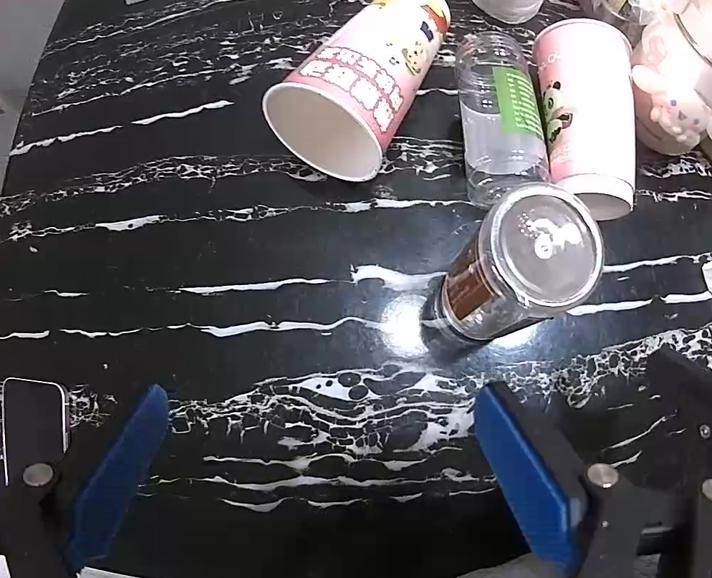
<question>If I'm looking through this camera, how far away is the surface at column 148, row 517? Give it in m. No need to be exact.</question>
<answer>0.26 m.</answer>
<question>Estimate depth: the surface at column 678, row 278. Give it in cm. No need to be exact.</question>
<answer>30 cm.</answer>
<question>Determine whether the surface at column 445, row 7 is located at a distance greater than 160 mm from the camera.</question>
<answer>Yes.</answer>
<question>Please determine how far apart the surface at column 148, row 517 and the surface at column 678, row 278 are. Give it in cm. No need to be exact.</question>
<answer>45 cm.</answer>
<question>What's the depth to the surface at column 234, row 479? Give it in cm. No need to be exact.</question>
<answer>27 cm.</answer>
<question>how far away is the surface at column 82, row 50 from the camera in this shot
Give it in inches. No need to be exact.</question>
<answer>14 in.</answer>
